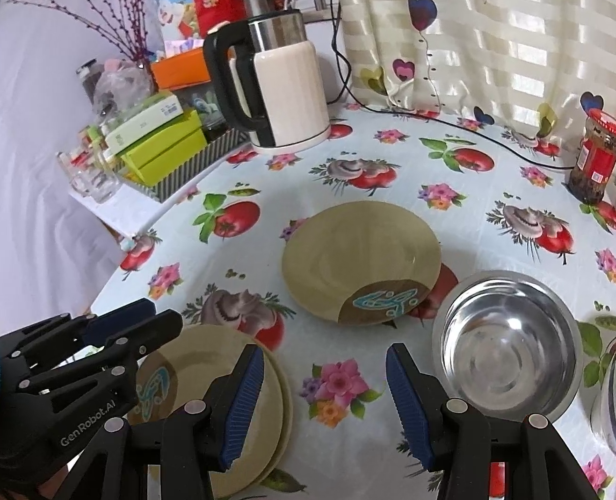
Which of the lone plate at (361, 262) and the stacked plates at (264, 424) is at the front, depth-wise?
=> The stacked plates
How far is the steel bowl at (508, 346) from me, looking through this camera (centimeters)?
=> Approximately 18.6 centimetres
The surface at (283, 232) vs the surface at (525, 136): is the first one farther from the camera?
=> No
Please compare the surface at (389, 428) and the surface at (374, 247) and say which is nearer to the camera.
=> The surface at (389, 428)
Which sits further from the lens, the surface at (401, 376) or the surface at (176, 362)?
=> The surface at (176, 362)
